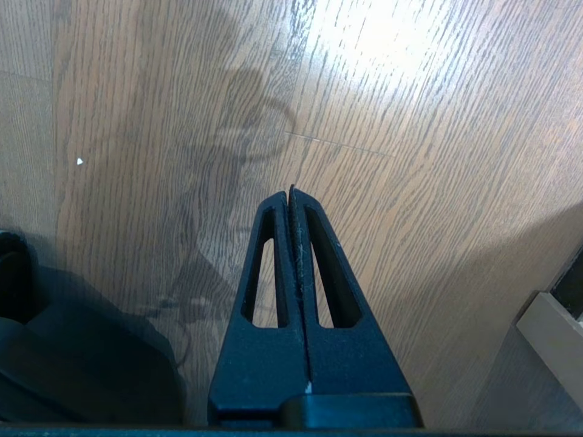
* **the spot at (198, 311) depth value (inches):** 21
* **distance camera to the spot at (222, 87) (inches):** 16
* **nearest pick (the spot at (558, 368), the spot at (160, 61)):** spot at (160, 61)
* **the spot at (418, 40) depth from viewpoint (inches):** 16
* **the spot at (170, 77) depth value (inches):** 16
* **the spot at (375, 51) camera distance (inches):** 16
* **3D distance between the spot at (375, 51) and the spot at (222, 87) (inches):** 6
